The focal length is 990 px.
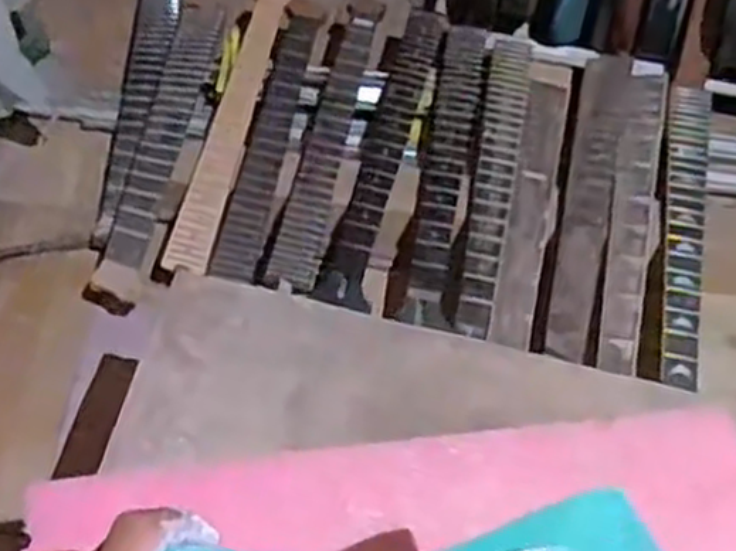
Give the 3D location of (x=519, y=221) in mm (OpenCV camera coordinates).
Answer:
(194, -70, 1288)

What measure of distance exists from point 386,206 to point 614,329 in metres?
0.328

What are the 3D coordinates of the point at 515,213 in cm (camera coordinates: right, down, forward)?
(19.0, -8.1, 129.5)

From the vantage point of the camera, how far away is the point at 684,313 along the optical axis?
3.987 ft

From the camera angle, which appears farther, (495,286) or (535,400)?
(495,286)

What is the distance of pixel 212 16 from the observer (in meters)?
1.473

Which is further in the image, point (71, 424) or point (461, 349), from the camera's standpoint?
point (71, 424)

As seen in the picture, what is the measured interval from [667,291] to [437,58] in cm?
47.3

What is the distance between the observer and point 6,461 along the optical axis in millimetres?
1149

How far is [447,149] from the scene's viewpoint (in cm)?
134.7

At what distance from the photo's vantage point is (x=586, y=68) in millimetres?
1429

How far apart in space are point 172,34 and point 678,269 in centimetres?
79.0

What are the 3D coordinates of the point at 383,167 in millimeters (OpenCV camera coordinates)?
(20, -146, 1337)

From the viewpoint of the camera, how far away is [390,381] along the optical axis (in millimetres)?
780

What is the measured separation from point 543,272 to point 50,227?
65.4 centimetres

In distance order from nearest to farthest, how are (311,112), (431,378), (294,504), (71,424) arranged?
(294,504) → (431,378) → (71,424) → (311,112)

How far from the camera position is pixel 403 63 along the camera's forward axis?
144.2 centimetres

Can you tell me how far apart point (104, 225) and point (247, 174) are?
0.201 meters

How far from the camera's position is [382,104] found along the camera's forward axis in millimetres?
1403

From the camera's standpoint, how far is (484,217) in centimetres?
129.4

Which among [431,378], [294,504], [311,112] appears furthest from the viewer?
[311,112]

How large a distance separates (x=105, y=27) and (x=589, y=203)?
93.5cm

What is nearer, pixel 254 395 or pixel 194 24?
pixel 254 395
